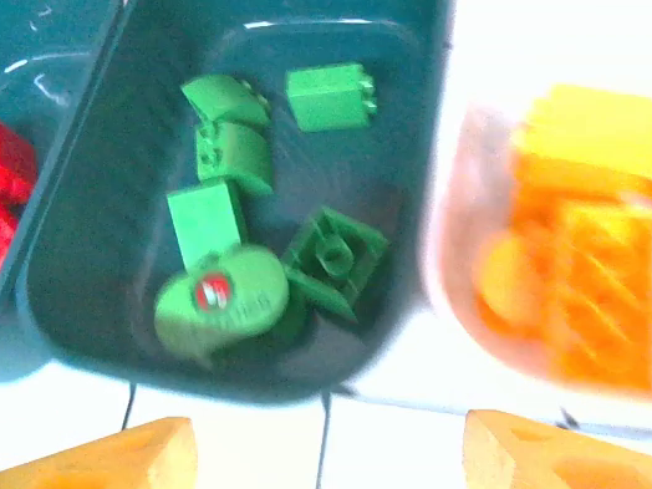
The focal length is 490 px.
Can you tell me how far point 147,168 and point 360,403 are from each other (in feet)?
0.551

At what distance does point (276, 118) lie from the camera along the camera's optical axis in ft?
0.933

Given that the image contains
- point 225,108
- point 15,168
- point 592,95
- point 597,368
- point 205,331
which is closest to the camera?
point 597,368

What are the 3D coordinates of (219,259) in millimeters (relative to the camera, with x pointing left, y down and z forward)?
(48, 7, 223)

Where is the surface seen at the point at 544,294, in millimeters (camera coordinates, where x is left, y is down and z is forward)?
(-80, 18, 180)

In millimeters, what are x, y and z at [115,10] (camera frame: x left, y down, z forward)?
(106, -118, 247)

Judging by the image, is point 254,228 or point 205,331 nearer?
point 205,331

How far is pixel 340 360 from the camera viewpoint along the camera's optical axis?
222mm

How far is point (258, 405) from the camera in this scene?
162 millimetres

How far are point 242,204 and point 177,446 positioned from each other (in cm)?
19.4

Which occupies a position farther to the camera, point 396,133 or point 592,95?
point 396,133

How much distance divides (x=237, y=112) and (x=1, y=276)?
0.447ft

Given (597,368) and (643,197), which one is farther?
(643,197)

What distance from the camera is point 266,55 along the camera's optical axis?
0.993ft

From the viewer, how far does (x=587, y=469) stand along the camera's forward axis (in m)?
0.069

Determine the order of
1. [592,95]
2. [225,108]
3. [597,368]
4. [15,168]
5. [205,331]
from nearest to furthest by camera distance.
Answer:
[597,368]
[592,95]
[205,331]
[225,108]
[15,168]

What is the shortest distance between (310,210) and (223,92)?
0.262 feet

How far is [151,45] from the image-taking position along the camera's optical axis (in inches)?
10.43

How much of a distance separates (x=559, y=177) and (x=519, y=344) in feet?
0.204

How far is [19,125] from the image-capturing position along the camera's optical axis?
1.071ft

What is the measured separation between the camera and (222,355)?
21.3 centimetres

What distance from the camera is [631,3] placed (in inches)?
10.38

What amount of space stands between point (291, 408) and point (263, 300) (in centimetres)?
5.4
